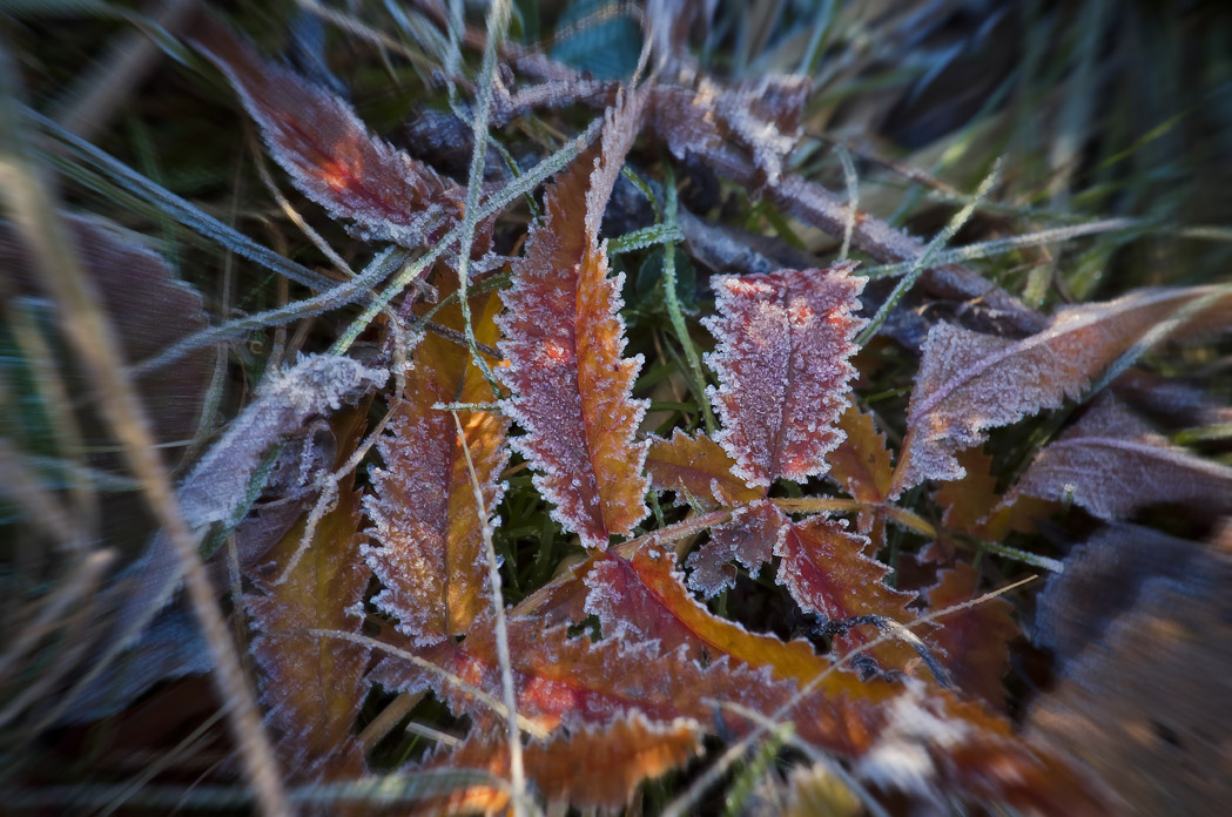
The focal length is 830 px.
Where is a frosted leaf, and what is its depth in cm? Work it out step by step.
Pixel: (744, 682)
Opposite edges: (383, 662), (1078, 781)
Span in pixels = √((1078 − 383)² + (781 − 662)²) = 705 px
True span ≈ 8.0 cm
Depth = focal length × true span / span in pixels = 830 × 8.0 / 705 = 9.4 cm
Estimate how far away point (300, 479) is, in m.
0.109
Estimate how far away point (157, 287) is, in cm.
10.0
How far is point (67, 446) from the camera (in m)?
0.099
